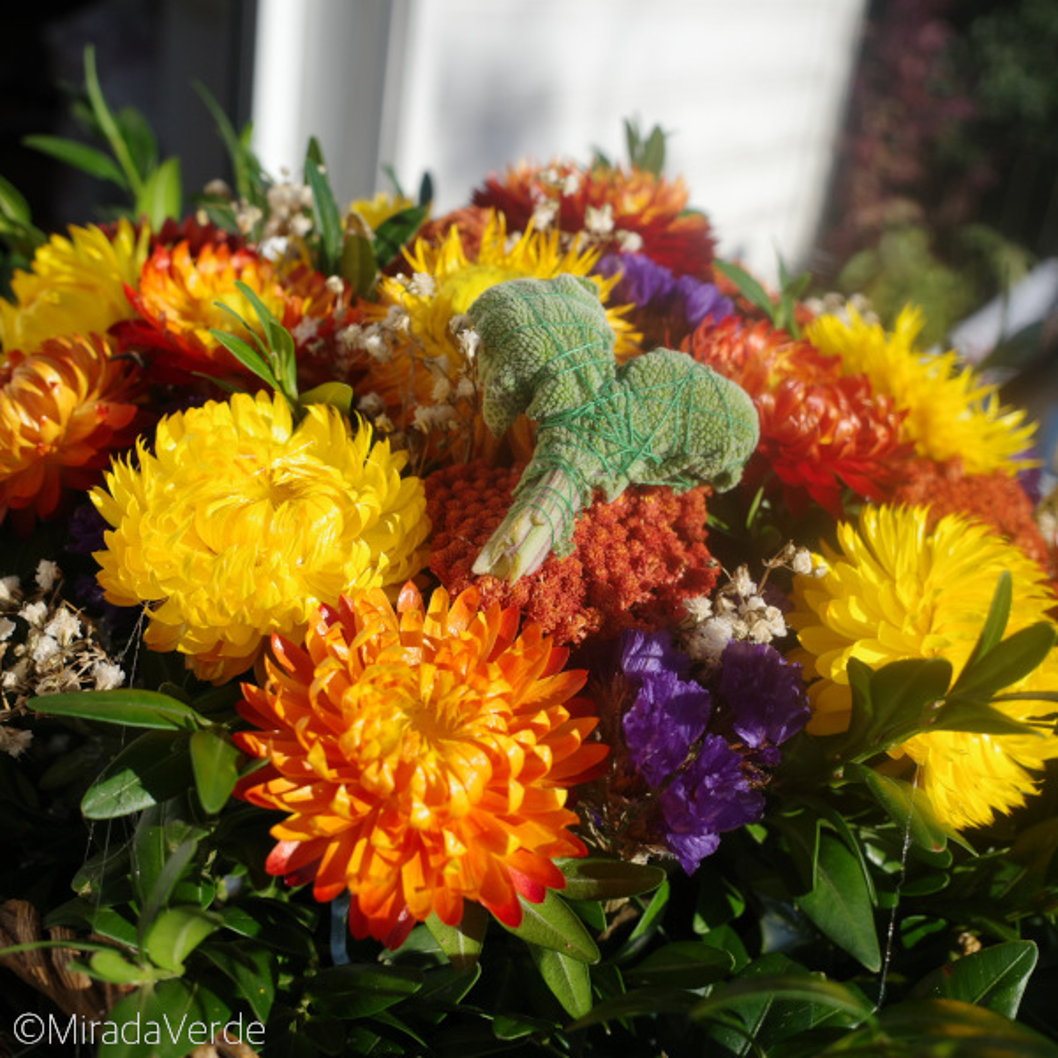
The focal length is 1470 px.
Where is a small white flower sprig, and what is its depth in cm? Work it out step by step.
Position in the image: (741, 609)
Endpoints: (686, 651), (812, 554)
Span in pixels = √((812 - 686)² + (651 - 554)²) = 159 px
Actual span ≈ 2.3 cm
Distance = focal length · actual span / span in pixels = 1470 · 2.3 / 159 = 21.3 cm
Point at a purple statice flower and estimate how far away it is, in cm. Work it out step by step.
Position in the image: (707, 803)
Endpoints: (679, 864), (734, 750)
Span in pixels = √((734 - 679)² + (864 - 750)²) = 127 px
Actual span ≈ 1.7 cm
Distance = focal length · actual span / span in pixels = 1470 · 1.7 / 127 = 19.7 cm
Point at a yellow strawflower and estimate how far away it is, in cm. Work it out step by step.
Position in the image: (254, 528)
Endpoints: (99, 573), (420, 482)
Span in pixels = √((420 - 99)² + (573 - 482)²) = 334 px
Actual span ≈ 4.7 cm
Distance = focal length · actual span / span in pixels = 1470 · 4.7 / 334 = 20.7 cm
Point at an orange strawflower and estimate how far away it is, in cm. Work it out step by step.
Position in the image: (420, 760)
Endpoints: (244, 690), (575, 817)
Span in pixels = √((575 - 244)² + (817 - 690)²) = 355 px
Actual span ≈ 4.6 cm
Distance = focal length · actual span / span in pixels = 1470 · 4.6 / 355 = 19.0 cm
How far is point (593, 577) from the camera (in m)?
0.212
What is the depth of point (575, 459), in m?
0.206
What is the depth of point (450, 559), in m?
0.211
